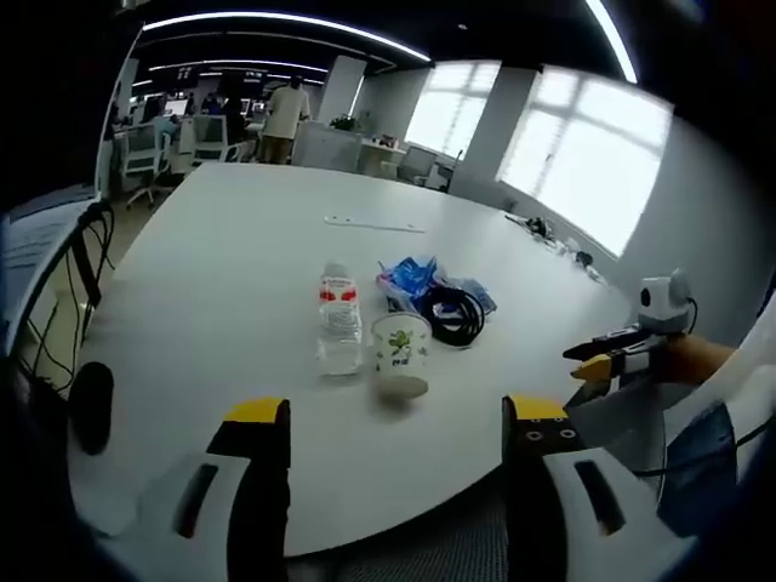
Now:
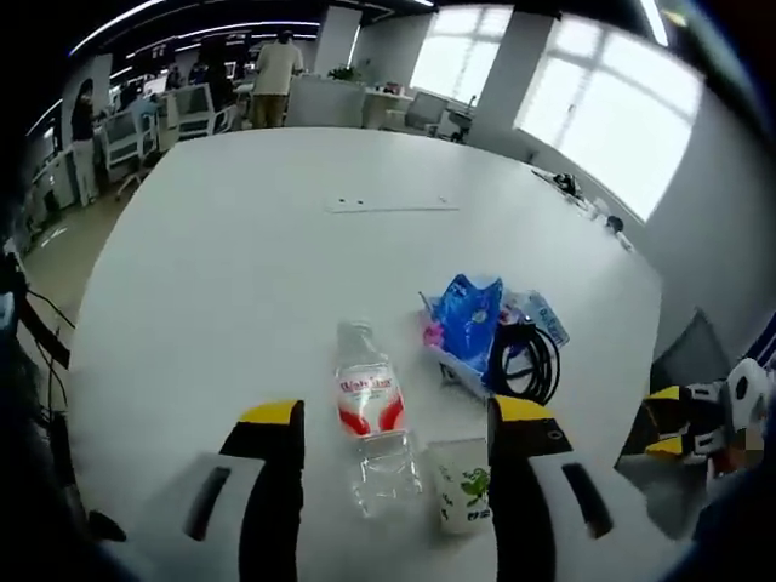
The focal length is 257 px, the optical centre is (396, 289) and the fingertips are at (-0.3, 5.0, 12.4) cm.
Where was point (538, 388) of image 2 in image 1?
[468, 330]
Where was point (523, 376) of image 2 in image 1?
[454, 325]
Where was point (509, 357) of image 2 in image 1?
[442, 310]
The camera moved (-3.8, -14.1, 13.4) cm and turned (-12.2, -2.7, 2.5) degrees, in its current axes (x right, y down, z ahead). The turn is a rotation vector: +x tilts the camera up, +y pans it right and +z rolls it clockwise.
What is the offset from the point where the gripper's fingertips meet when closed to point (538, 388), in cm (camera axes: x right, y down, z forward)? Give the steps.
Match in image 1: (468, 330)
Lens distortion: too large to triangulate
Estimated depth ≈ 25.9 cm
Right of the camera ≈ 17.3 cm
Down from the camera ≈ 12.1 cm
Offset = (right, down, depth) - fingertips = (17.3, 12.1, 25.9) - (-0.3, 5.0, 12.4) = (17.6, 7.1, 13.5) cm
Would the fingertips close on that exact spot? no
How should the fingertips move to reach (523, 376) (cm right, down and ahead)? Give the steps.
Match in image 1: (454, 325)
Lens distortion: too large to triangulate
Estimated depth ≈ 27.7 cm
Right of the camera ≈ 15.7 cm
Down from the camera ≈ 10.8 cm
Offset = (right, down, depth) - fingertips = (15.7, 10.8, 27.7) - (-0.3, 5.0, 12.4) = (16.0, 5.8, 15.3) cm
Would the fingertips close on that exact spot? no
